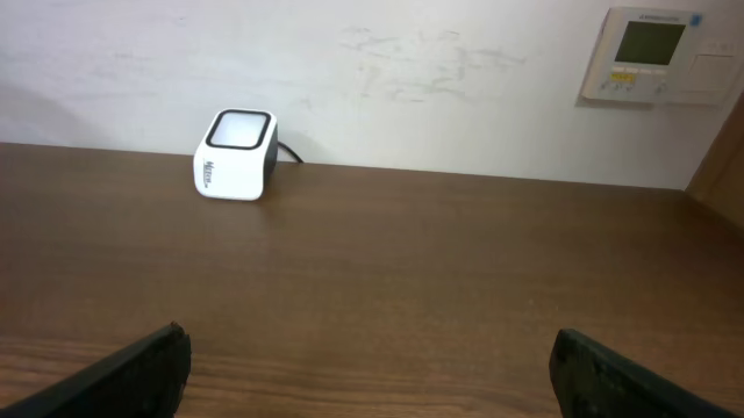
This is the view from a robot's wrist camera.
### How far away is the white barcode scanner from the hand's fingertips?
44.7 cm

